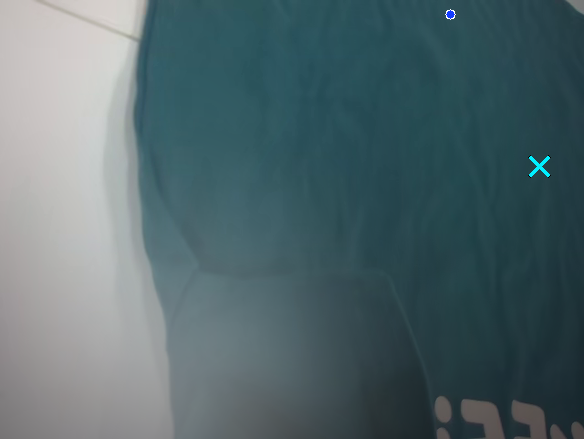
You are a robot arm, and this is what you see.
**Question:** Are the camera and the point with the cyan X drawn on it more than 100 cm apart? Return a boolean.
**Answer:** False

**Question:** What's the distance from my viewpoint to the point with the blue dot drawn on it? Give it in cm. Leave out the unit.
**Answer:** 47.2

